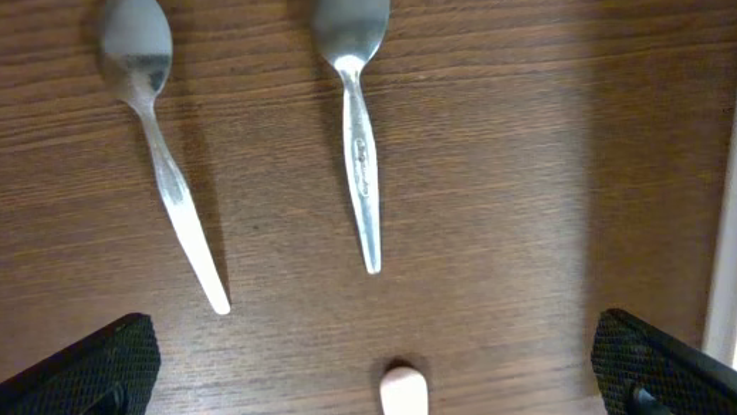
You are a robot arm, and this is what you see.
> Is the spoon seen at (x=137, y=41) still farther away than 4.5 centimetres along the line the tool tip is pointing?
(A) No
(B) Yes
B
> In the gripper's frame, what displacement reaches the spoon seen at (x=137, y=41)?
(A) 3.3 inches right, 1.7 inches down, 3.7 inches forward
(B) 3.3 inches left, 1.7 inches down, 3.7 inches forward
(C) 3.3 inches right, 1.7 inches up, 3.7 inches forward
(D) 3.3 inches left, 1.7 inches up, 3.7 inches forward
D
